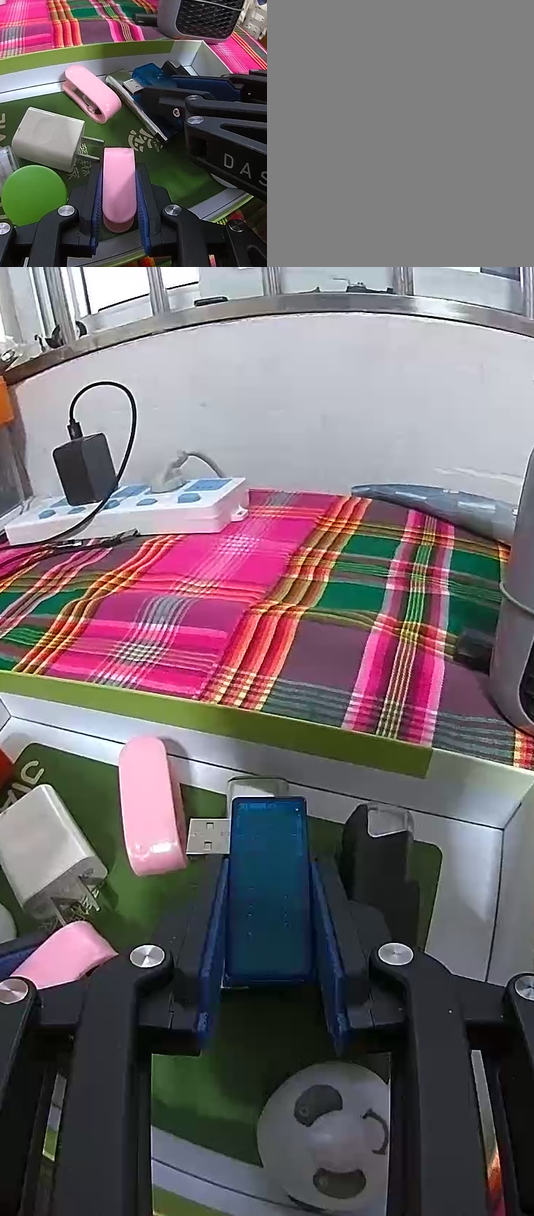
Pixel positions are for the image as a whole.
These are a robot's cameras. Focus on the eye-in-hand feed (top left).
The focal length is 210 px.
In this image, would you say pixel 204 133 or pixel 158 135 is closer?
pixel 204 133

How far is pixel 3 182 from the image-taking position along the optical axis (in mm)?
95

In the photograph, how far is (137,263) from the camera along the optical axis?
108 millimetres

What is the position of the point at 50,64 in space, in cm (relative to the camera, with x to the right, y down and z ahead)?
(-6.4, -5.3, 14.7)

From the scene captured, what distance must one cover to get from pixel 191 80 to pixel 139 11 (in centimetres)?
19.8

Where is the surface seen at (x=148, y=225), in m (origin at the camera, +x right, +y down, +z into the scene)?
(0.006, 0.036, 0.076)

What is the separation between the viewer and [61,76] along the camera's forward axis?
0.531 ft

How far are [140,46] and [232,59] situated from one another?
16.1 cm

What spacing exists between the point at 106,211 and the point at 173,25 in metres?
0.211

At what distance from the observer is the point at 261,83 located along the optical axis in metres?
0.113

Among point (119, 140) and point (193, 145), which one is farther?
point (119, 140)

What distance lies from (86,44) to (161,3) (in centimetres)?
10.0

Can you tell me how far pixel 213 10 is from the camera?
0.205 metres

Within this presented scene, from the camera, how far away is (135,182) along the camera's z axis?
0.354 ft

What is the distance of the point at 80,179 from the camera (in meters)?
0.128

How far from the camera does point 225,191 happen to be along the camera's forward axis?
0.143m

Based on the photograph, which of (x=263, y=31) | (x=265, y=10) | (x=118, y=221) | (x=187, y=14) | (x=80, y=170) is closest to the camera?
(x=118, y=221)
